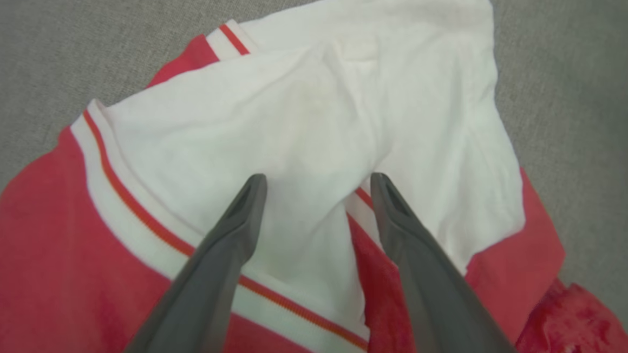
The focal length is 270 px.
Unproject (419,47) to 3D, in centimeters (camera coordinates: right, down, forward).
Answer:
(5.4, -6.6, 13.3)

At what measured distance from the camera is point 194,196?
11.2 cm

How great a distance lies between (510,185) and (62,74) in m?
0.229

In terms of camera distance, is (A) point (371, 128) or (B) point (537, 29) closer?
(A) point (371, 128)

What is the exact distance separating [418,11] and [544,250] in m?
0.133

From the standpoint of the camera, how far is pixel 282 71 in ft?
0.413

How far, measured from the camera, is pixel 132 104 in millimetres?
121

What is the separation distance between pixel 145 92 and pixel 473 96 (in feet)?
0.534

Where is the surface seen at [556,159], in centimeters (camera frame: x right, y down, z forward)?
(13.5, -0.9, 14.4)

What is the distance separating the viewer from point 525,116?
142mm

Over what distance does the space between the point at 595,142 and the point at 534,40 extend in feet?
0.230

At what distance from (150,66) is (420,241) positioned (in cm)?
14.3

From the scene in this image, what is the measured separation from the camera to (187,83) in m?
0.122

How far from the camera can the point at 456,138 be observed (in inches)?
5.04

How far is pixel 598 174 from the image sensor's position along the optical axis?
150 millimetres

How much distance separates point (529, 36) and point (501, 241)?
118 mm

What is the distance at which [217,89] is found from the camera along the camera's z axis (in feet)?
0.401

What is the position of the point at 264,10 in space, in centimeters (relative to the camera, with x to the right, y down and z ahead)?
(-2.6, -8.6, 13.0)

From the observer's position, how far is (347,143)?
0.389 ft
